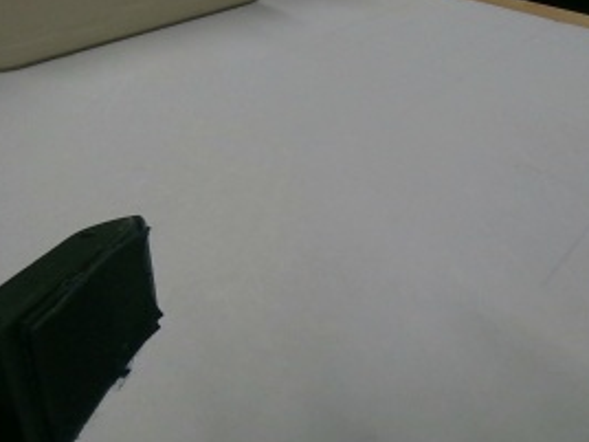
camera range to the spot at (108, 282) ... 8.0cm
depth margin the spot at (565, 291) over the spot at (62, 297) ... 9.7cm
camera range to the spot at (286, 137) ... 25.9cm
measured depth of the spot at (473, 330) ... 15.7cm
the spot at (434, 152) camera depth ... 24.0cm
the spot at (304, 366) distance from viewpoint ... 15.3cm
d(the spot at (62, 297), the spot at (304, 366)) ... 9.7cm
